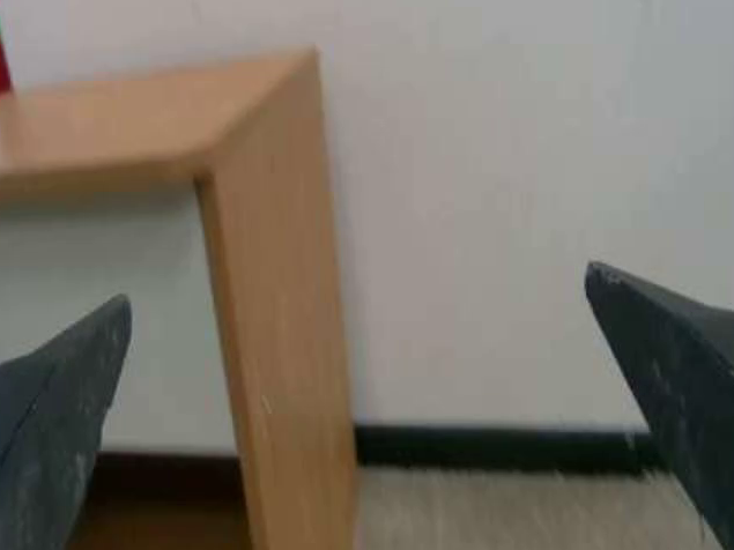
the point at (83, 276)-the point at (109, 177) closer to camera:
the point at (109, 177)
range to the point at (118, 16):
50.9cm
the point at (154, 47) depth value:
51.6cm
